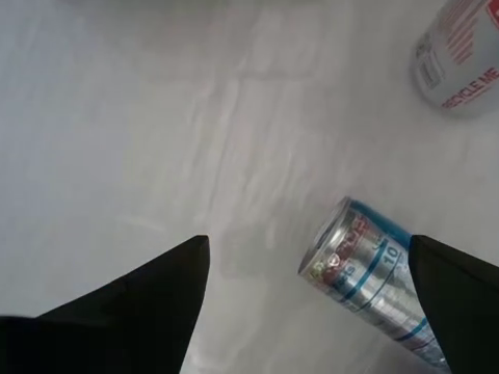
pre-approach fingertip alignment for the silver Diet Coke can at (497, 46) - 3.3 inches to the right, 2.5 inches up.
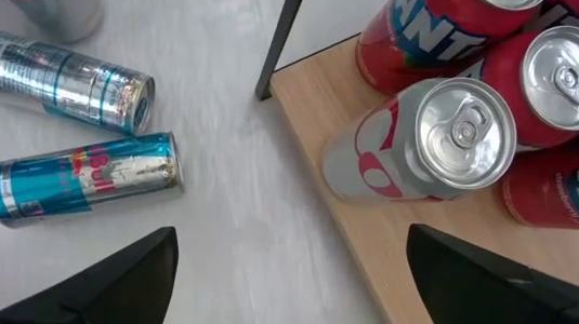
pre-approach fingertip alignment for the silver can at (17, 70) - 7.2 inches to the left, 1.9 inches up.
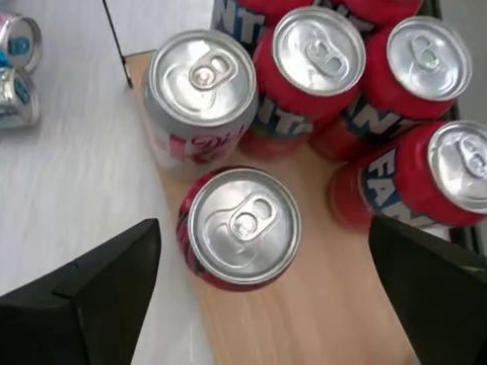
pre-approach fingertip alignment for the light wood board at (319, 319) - 2.5 inches to the right, 5.8 inches down.
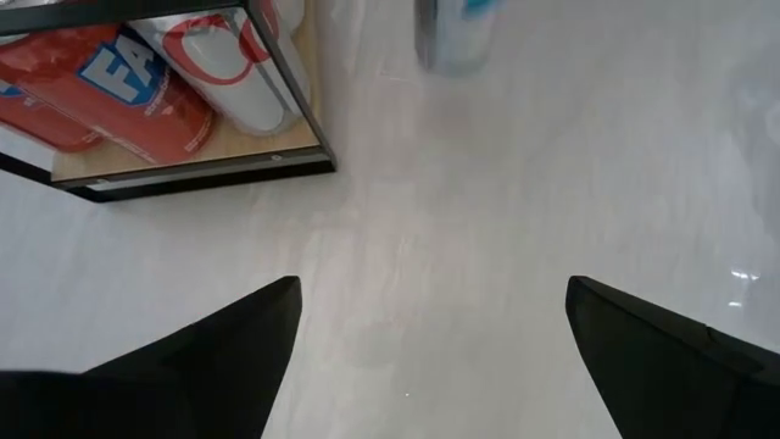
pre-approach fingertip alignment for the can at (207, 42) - 3.7 inches to the left, 2.8 inches up.
